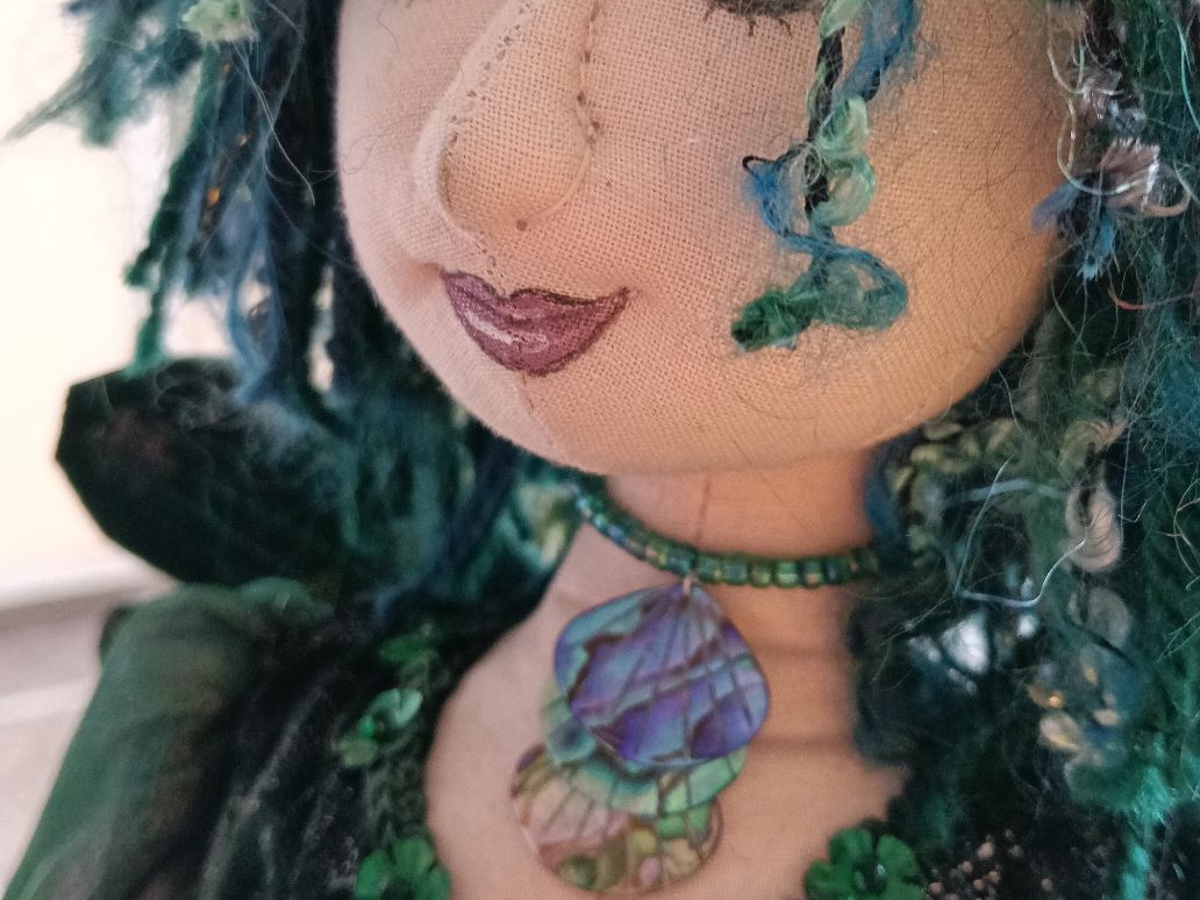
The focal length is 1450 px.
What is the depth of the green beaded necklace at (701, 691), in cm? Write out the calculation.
Endpoints: (714, 550), (627, 894)
Physical size ≈ 4.4 cm
Size in pixels = √((714 − 627)² + (894 − 550)²) = 355 px
Depth = focal length × physical size ÷ size in pixels = 1450 × 4.4 ÷ 355 = 18.0 cm
